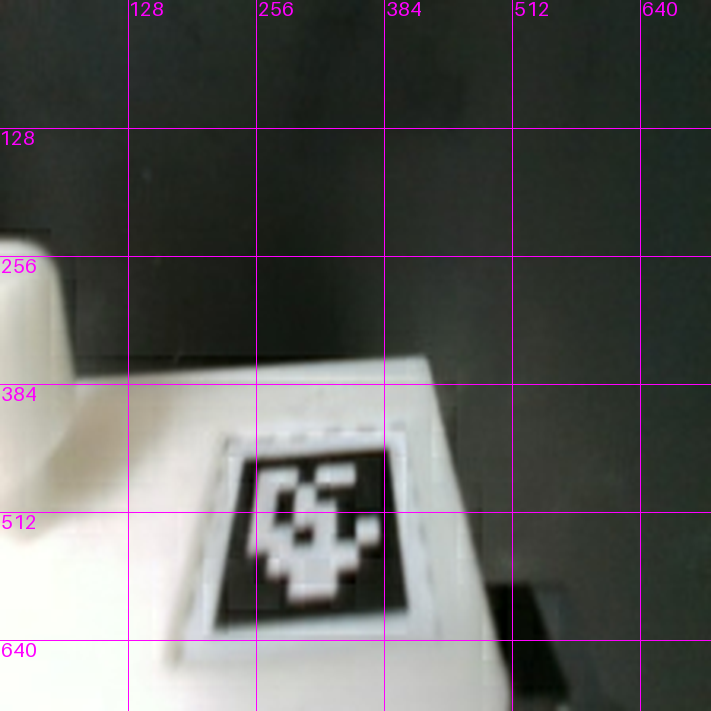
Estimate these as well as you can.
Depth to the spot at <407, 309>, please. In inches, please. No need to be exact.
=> 5
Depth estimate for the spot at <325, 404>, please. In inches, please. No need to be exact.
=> 3
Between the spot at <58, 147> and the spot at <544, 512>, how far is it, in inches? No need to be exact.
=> 6
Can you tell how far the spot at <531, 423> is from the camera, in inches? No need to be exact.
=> 6
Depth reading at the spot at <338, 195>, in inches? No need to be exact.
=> 5
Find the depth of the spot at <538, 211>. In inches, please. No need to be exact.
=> 5
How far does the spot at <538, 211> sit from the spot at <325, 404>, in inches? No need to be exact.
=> 3
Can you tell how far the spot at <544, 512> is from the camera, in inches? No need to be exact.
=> 6
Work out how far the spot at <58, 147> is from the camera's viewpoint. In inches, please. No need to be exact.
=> 5
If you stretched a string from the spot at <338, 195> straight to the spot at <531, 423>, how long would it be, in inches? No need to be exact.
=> 3
